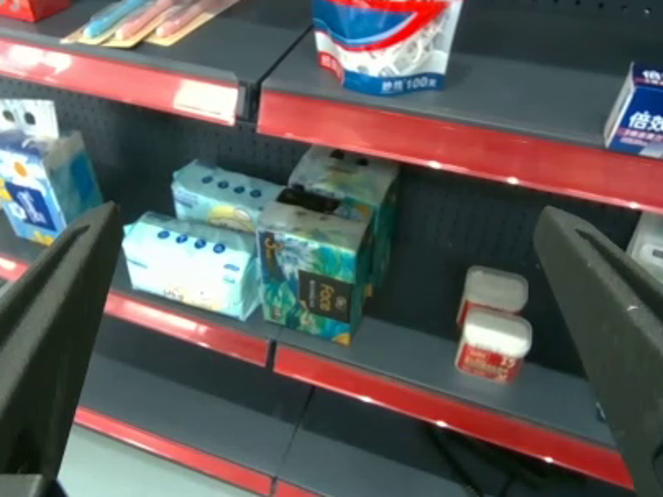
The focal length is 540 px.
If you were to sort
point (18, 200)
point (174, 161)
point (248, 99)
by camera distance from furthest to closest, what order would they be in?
point (174, 161) → point (18, 200) → point (248, 99)

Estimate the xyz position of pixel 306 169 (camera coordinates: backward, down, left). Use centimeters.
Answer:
(-73.0, -10.7, 3.6)

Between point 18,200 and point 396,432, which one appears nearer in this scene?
point 18,200

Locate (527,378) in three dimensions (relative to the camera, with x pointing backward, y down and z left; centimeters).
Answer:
(-75.3, 17.5, -26.2)

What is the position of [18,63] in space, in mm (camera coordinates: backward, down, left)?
(-560, -202, 340)

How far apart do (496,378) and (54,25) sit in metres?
0.692

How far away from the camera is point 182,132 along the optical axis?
90.3 centimetres

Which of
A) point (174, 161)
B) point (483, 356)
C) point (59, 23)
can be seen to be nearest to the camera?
point (59, 23)

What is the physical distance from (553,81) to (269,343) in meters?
0.476

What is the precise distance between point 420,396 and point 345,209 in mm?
264

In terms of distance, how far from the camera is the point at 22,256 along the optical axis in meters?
0.844

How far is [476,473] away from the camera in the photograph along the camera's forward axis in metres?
1.008

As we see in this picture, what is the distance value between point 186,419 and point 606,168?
86.2cm

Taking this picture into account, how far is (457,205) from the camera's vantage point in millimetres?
813

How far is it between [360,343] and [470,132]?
0.392 metres

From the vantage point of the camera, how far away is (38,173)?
29.38 inches

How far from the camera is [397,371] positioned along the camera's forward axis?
0.737 meters

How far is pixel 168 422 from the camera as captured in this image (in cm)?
101.8

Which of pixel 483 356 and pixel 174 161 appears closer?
pixel 483 356

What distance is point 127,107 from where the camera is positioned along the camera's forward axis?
3.002 ft

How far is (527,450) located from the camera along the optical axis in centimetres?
70.2

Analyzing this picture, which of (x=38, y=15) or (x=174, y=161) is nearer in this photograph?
(x=38, y=15)

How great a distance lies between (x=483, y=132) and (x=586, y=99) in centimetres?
11.5
